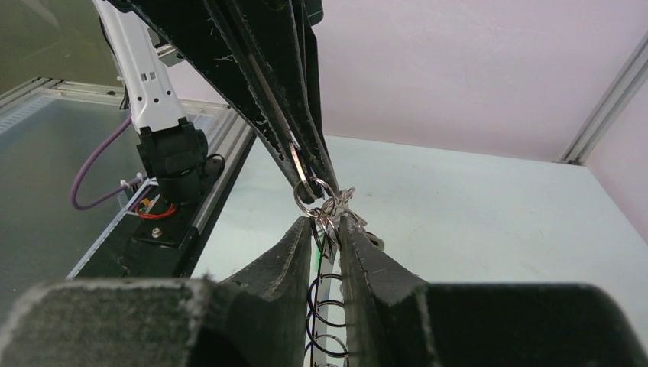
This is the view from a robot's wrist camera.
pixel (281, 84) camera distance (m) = 0.112
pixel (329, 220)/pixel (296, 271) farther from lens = pixel (329, 220)
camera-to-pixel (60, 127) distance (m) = 0.677
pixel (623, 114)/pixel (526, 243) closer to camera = pixel (526, 243)
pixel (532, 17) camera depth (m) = 0.583
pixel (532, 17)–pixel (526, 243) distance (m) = 0.400
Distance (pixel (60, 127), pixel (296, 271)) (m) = 0.817
